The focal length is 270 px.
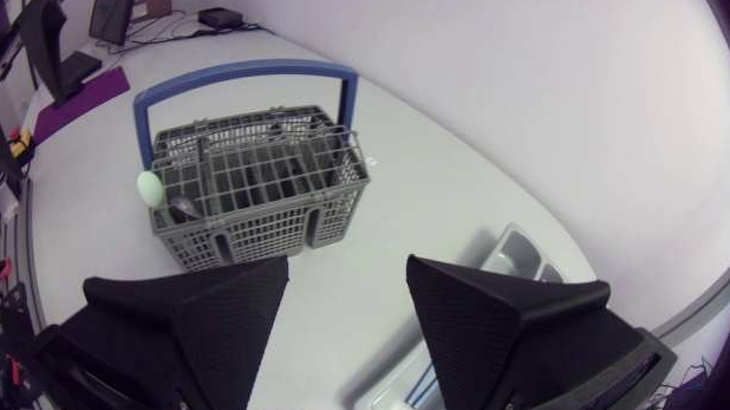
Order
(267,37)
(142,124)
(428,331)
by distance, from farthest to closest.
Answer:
1. (267,37)
2. (142,124)
3. (428,331)

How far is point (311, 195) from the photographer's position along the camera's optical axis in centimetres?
24.3

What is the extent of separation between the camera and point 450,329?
0.076m

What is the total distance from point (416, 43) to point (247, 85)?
0.423 m

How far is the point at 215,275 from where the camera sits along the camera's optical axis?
0.069m

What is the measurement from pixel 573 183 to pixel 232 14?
1.273m

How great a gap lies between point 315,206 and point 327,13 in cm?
69.5

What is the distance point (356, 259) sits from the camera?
0.350 metres

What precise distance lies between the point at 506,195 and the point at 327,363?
48.2cm

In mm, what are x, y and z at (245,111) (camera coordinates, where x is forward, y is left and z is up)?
(483, 242, 188)

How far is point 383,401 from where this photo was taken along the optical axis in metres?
0.240

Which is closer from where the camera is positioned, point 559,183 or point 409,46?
point 559,183

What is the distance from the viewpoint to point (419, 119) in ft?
2.058

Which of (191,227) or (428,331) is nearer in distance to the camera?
(428,331)

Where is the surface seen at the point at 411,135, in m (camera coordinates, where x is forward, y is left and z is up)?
(0.571, -0.104, 0.152)

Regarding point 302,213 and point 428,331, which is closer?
point 428,331

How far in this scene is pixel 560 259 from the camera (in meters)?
0.455

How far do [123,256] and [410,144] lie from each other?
0.550 metres

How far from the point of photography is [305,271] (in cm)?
32.0

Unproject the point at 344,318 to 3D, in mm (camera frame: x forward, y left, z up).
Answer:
(296, 23, -134)

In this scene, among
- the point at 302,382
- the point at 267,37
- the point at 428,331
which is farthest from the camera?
the point at 267,37

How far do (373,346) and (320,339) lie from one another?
0.203ft

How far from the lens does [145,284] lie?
0.163ft
